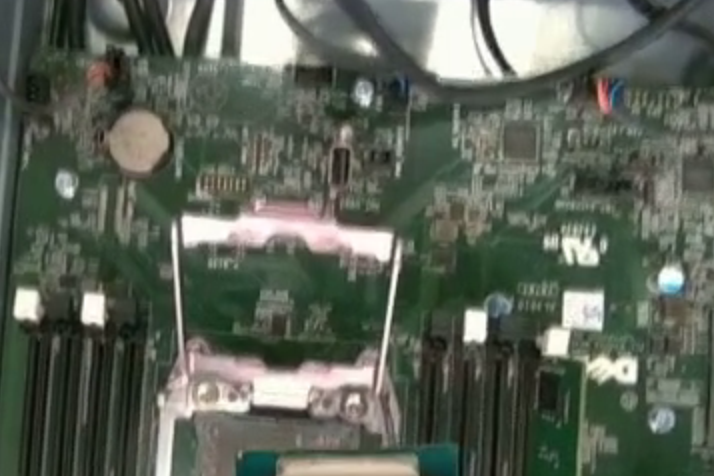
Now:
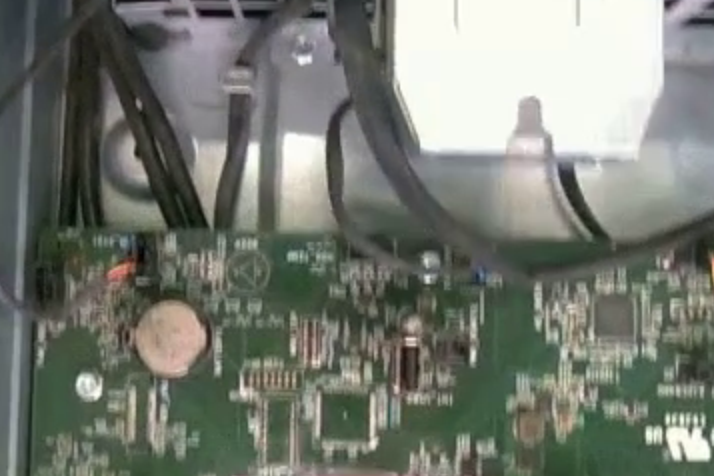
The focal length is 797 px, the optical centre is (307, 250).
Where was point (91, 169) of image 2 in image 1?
[78, 6]
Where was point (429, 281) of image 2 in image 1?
[362, 104]
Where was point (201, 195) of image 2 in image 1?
[172, 38]
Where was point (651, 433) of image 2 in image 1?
[548, 240]
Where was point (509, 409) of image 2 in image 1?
[427, 215]
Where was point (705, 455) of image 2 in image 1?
[593, 260]
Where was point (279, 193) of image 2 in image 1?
[239, 38]
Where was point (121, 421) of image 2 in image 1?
[92, 215]
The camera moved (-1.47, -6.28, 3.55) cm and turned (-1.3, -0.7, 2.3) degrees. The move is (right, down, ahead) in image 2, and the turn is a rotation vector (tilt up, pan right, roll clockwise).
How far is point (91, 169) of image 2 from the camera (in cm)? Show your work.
Match in image 1: (78, 6)
Lens distortion: small
With the camera's turn undone = (78, 6) rotated by (1.3, 0.7, -2.3) degrees = (77, -4)
Disparity in y = -4 − 169 = -173 px
Pixels from centre = -4 − 250 = -254 px
Depth = (focal length × move down − pixels from centre × move ahead) ÷ disparity = (797 × (-6.28) − (-254) × 3.55) ÷ (-173) = (-5005.16 − (-901.7)) ÷ (-173) = -4103.46 ÷ (-173) = 23.7 cm
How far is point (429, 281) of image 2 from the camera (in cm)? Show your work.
Match in image 1: (362, 104)
Lens distortion: small
With the camera's turn undone = (362, 104) rotated by (1.3, 0.7, -2.3) degrees = (366, 83)
Disparity in y = 83 − 281 = -198 px
Pixels from centre = 83 − 250 = -167 px
Depth = (focal length × move down − pixels from centre × move ahead) ÷ disparity = (797 × (-6.28) − (-167) × 3.55) ÷ (-198) = (-5005.16 − (-592.85)) ÷ (-198) = -4412.31 ÷ (-198) = 22.3 cm
